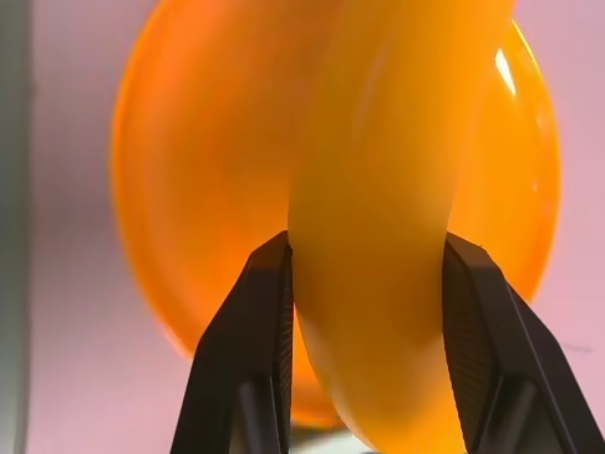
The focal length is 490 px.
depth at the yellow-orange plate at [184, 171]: 0.173 m
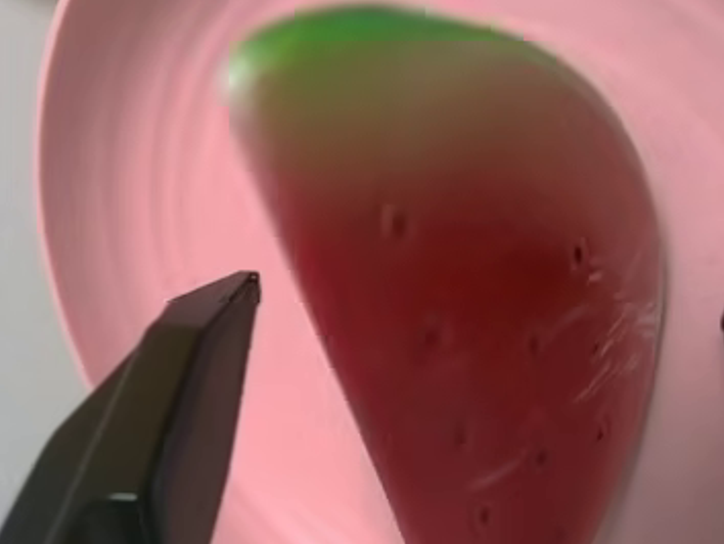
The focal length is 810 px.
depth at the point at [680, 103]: 0.123 m
